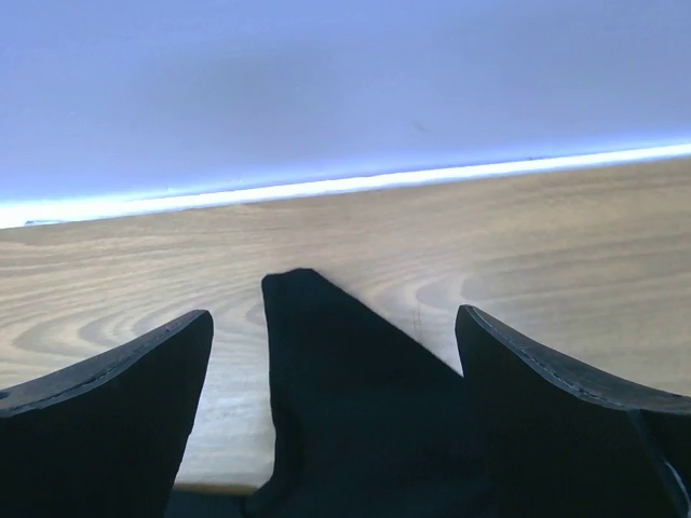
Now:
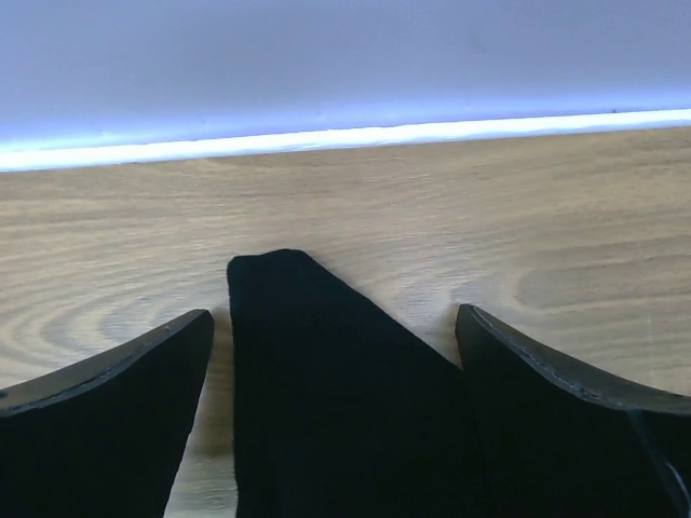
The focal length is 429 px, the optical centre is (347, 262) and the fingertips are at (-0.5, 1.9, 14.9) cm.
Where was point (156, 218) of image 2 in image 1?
[208, 247]
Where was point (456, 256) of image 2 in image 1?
[418, 266]
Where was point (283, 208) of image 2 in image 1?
[296, 237]
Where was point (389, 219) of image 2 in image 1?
[371, 242]
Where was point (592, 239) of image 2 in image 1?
[513, 251]
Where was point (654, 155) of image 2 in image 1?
[557, 190]
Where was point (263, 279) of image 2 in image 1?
[286, 288]
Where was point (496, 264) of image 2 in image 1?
[446, 271]
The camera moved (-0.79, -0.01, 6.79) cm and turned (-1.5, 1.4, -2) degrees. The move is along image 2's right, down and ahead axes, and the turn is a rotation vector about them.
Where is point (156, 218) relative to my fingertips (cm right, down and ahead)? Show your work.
In image 1: (208, 247)
Lens distortion: small
With the camera's turn undone = (208, 247) rotated by (1.5, -1.4, 2) degrees = (197, 230)
Shift in x = 197 − 156 = 41 px
Pixels from centre = 197 − 347 = -150 px
Depth = (focal length × move right − pixels from centre × move ahead) ÷ shift = (429 × (-0.79) − (-150) × 6.79) ÷ 41 = (-338.91 − (-1018.5)) ÷ 41 = 679.59 ÷ 41 = 16.6 cm
Right of the camera = (x − centre x) × depth ÷ focal length = (156 − 347) × 16.6 ÷ 429 = -7.4 cm
Down from the camera = (y − centre y) × depth ÷ focal length = (218 − 262) × 16.6 ÷ 429 = -1.7 cm
From the fingertips = (right, down, depth) − fingertips = (-7.4, -1.7, 16.6) − (-0.5, 1.9, 14.9) = (-6.9, -3.6, 1.7) cm
Between the fingers? no
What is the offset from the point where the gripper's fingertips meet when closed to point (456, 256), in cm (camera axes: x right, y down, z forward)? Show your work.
In image 1: (418, 266)
Lens distortion: small
With the camera's turn undone = (418, 266) rotated by (1.5, -1.4, 2) degrees = (407, 257)
Shift in x = 407 − 456 = -49 px
Pixels from centre = 407 − 347 = 60 px
Depth = (focal length × move right − pixels from centre × move ahead) ÷ shift = (429 × (-0.79) − 60 × 6.79) ÷ (-49) = (-338.91 − 407.4) ÷ (-49) = -746.31 ÷ (-49) = 15.2 cm
Right of the camera = (x − centre x) × depth ÷ focal length = (456 − 347) × 15.2 ÷ 429 = 3.9 cm
Down from the camera = (y − centre y) × depth ÷ focal length = (256 − 262) × 15.2 ÷ 429 = -0.2 cm
From the fingertips = (right, down, depth) − fingertips = (3.9, -0.2, 15.2) − (-0.5, 1.9, 14.9) = (4.4, -2.1, 0.3) cm
Between the fingers? no
